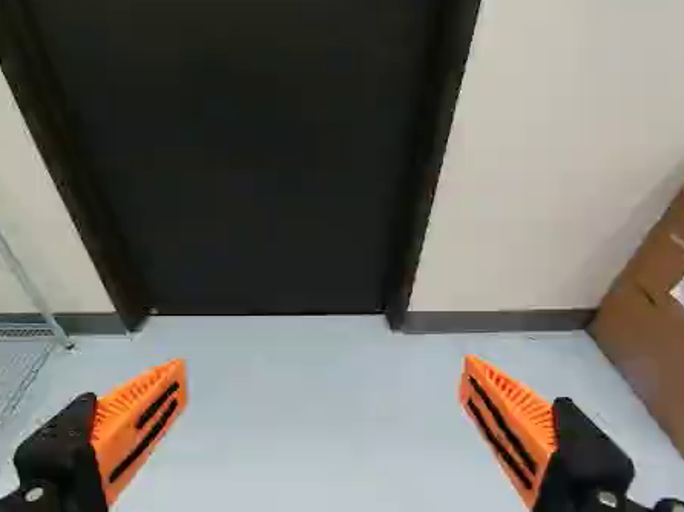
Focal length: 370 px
### Compare the surface at (526,341) with the closed black door at (227,131): which one is closer to the camera?
The closed black door at (227,131).

### From the camera's viewpoint, is the surface at (17,37) closer in than the surface at (301,387)? Reply YES or NO.
YES.

### Compute the depth of the surface at (565,380) in camera coordinates.
Approximately 1188 mm.

